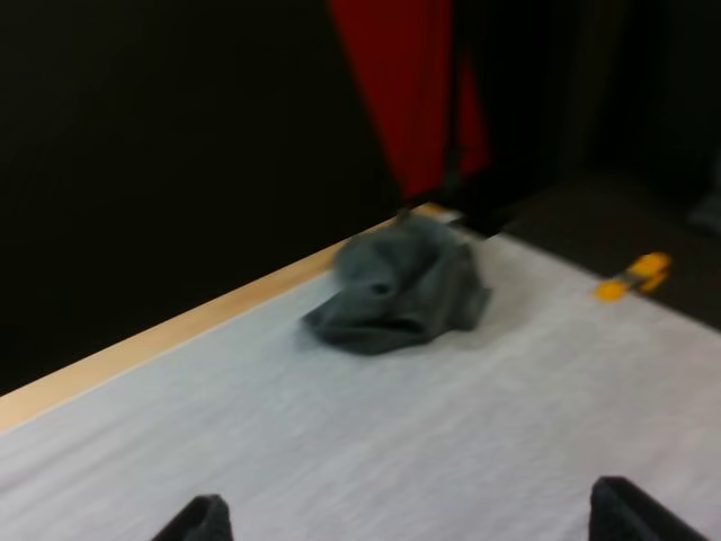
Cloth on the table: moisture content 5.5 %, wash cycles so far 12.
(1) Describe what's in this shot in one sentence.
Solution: A dark grey cloth sits on a pale-covered table with a wooden edge, with a small orange and black object at the right edge, something red in the dark background, and two dark gripper tips at the bottom.
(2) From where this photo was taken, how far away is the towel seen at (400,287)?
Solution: It's 677 mm away.
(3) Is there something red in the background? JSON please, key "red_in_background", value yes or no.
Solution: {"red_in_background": "yes"}
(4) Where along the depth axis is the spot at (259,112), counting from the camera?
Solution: It's about 956 mm away.
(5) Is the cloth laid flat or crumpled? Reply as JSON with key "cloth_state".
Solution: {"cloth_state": "crumpled"}
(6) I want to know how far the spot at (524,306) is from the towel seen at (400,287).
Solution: My estimate is 131 mm.
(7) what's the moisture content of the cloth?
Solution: The cloth's moisture content is 5.5 %.
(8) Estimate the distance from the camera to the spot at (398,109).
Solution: Depth: 1098 mm.
